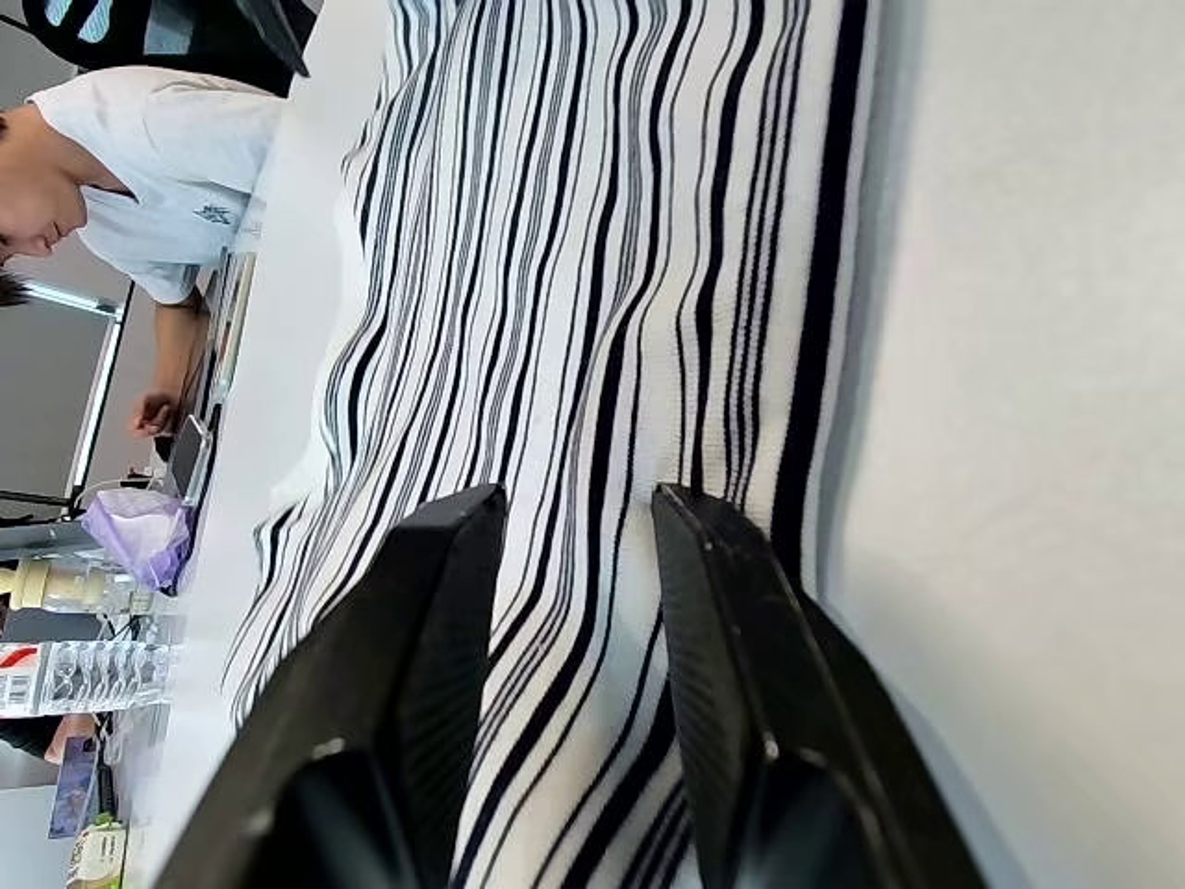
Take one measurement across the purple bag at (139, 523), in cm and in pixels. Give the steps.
Physical span ≈ 8.6 cm
Edges: (122, 567), (153, 491)
Apparent span = sqrt((153 - 122)^2 + (567 - 491)^2) = 82 px
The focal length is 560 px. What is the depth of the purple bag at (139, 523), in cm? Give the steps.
Depth = focal length * physical span / apparent span = 560 * 8.6 / 82 = 58.7 cm
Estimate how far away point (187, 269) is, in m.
1.00
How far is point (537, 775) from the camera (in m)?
0.11
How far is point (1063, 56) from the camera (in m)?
0.07
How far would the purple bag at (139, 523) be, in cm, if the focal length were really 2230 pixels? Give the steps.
Depth = focal length * physical span / apparent span = 2230 * 8.6 / 82 = 233.9 cm
